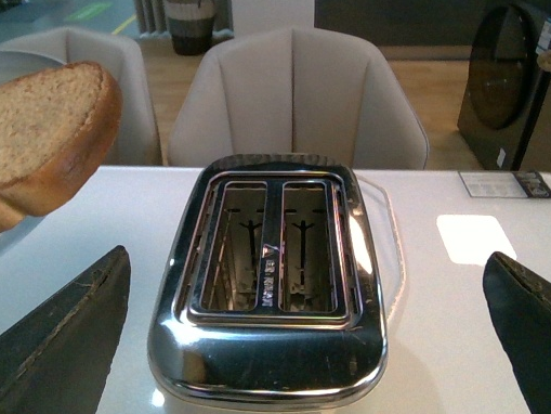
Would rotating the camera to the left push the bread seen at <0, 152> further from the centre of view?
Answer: no
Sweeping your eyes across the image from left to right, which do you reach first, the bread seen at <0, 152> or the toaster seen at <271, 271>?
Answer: the bread
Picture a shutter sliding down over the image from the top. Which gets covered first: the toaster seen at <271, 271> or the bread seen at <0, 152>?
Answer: the bread
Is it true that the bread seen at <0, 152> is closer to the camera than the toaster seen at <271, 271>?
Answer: yes
